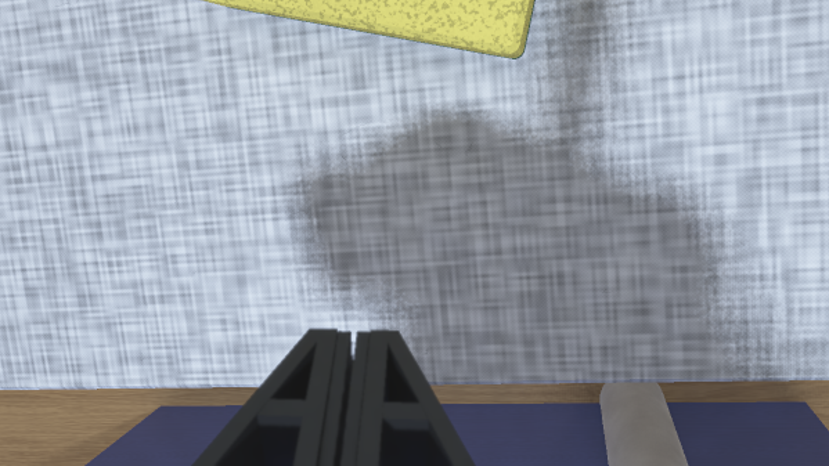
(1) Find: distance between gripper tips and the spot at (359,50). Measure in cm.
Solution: 15.5
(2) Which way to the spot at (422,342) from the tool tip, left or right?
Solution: right
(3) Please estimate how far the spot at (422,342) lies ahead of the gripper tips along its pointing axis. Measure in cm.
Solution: 10.6
